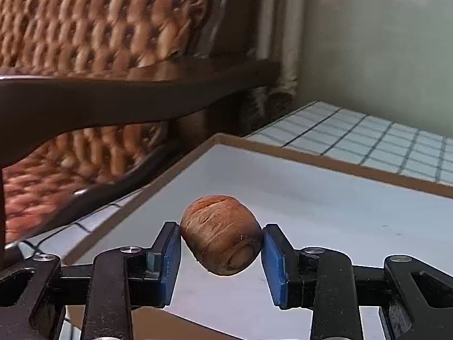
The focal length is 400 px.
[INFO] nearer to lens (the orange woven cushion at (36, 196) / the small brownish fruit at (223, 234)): the small brownish fruit
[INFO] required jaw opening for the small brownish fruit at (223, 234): 1 in
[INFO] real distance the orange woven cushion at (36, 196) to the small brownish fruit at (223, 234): 21 in
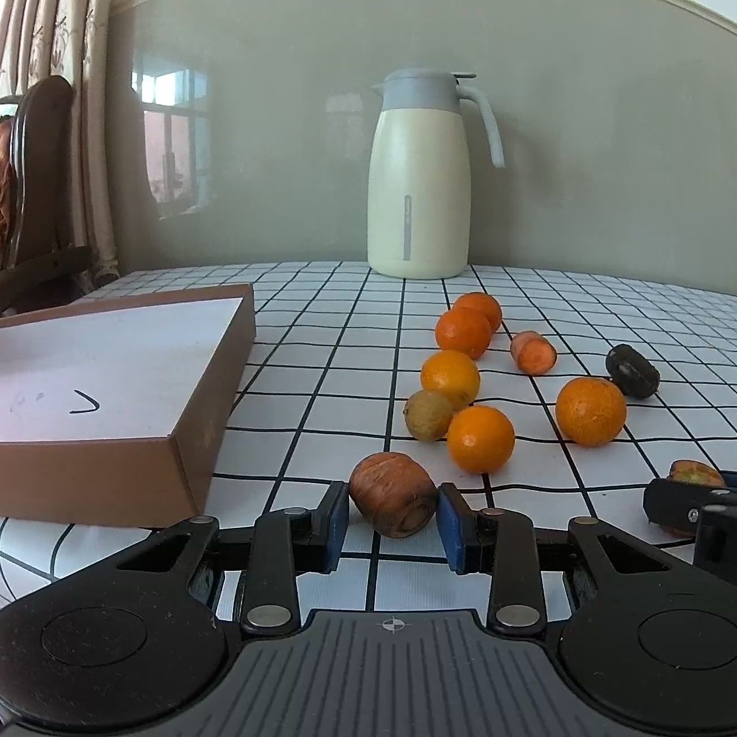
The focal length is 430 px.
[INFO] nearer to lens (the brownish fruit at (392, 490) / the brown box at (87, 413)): the brownish fruit
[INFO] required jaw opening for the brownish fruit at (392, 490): 1 in
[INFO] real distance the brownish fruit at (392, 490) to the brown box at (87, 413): 9 in
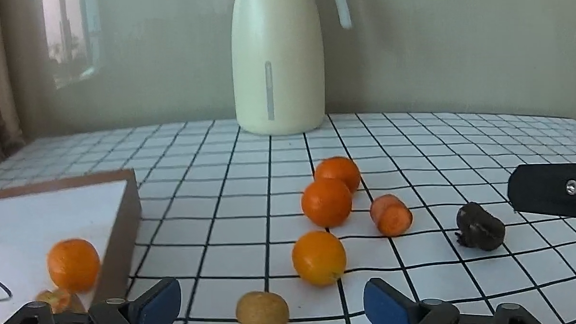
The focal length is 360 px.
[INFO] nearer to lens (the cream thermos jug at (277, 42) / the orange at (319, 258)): the orange
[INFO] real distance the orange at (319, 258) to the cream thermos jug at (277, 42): 13 in
